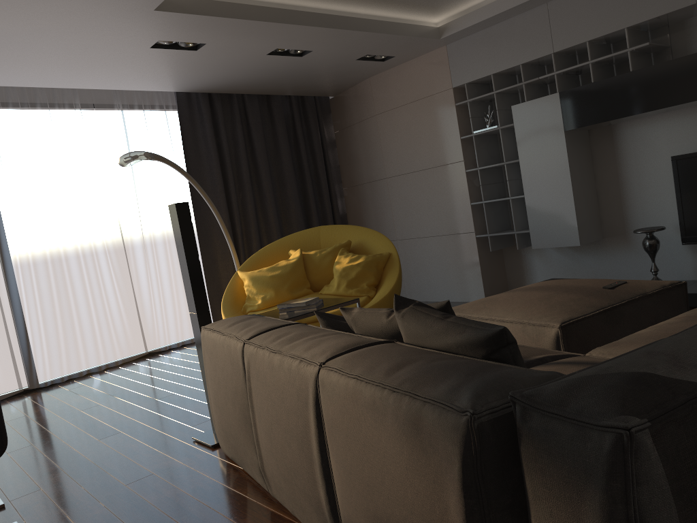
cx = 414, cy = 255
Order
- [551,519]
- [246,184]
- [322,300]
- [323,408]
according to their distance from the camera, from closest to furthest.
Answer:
1. [551,519]
2. [323,408]
3. [322,300]
4. [246,184]

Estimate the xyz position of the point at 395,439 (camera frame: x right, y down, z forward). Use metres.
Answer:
(-0.04, 0.42, 1.35)

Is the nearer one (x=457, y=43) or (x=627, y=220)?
(x=627, y=220)

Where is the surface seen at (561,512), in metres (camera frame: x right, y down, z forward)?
(0.25, 0.44, 1.02)

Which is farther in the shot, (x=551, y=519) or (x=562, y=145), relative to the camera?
(x=562, y=145)

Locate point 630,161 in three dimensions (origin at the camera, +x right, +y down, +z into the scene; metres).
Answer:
(1.80, -0.78, 4.99)

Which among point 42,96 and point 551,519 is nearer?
point 551,519

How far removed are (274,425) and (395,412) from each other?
83cm

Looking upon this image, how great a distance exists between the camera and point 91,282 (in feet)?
18.3

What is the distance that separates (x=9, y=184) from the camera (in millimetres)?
5148

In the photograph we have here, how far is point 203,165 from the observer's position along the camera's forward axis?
6134 millimetres

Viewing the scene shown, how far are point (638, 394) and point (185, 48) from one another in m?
4.53

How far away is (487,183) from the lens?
573 centimetres

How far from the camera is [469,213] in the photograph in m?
5.84

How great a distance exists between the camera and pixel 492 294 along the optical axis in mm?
5976

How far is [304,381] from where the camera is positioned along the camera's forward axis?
179 centimetres

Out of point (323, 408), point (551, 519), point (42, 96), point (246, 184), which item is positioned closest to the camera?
point (551, 519)

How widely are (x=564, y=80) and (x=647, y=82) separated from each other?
0.78 m

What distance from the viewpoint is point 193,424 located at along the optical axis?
11.6 feet

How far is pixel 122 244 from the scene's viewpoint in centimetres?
580

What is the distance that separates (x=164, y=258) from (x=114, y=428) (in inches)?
106

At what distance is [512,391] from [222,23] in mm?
3837

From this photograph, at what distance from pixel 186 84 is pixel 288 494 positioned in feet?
15.1
